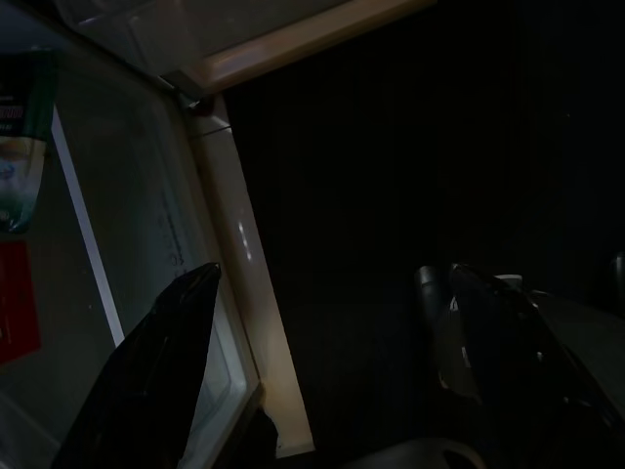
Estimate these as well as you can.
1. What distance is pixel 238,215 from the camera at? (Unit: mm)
I'd say 625 millimetres.
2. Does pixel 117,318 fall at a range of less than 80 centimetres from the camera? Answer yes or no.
Yes
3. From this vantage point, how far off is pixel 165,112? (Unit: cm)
54.5 centimetres from the camera.
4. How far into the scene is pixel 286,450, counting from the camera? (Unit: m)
Around 0.652 metres.
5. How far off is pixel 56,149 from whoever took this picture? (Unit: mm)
Roughly 359 millimetres.
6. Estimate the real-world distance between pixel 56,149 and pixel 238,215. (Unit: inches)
It's about 11.5 inches.
